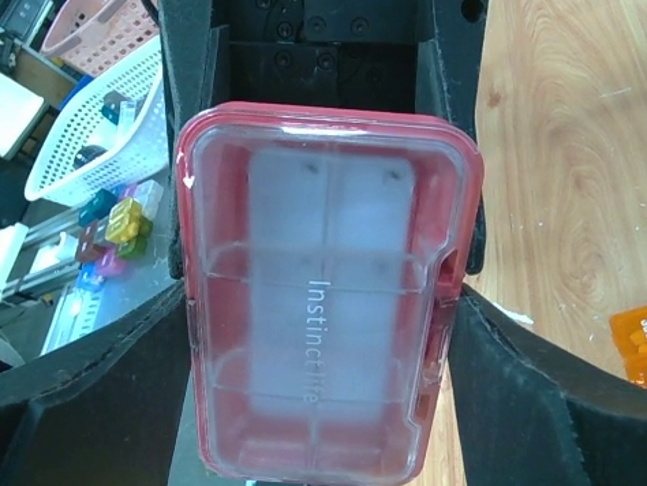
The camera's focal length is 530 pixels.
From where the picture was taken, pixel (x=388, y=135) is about 4 inches away.
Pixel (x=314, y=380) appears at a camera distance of 5 inches.
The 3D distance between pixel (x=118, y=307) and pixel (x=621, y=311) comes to 24 inches.
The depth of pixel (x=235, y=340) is 5 inches.
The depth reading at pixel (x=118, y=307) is 28 inches.
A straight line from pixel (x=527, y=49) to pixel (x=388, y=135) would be 17 inches long.
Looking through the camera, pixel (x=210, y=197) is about 5 inches away.
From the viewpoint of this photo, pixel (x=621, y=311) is 13 inches away.
